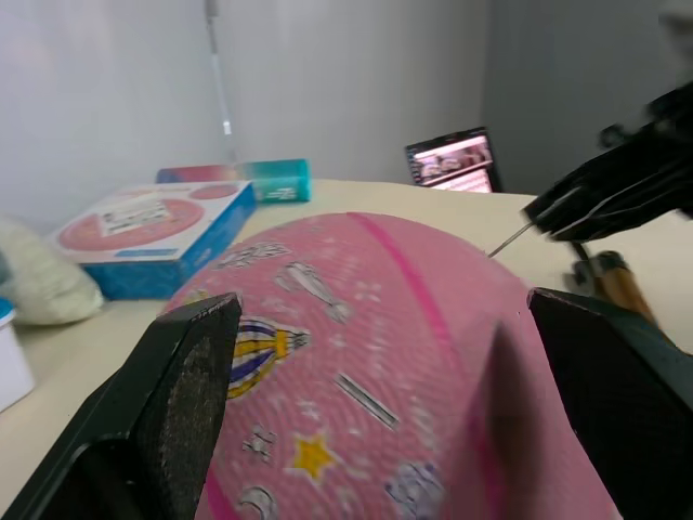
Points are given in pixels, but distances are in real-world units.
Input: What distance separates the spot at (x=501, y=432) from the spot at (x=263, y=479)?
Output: 5.0 cm
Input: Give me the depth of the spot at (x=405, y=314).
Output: 10.0 cm
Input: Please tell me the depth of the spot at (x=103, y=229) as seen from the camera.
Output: 47.9 cm
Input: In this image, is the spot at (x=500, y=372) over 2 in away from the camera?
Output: yes
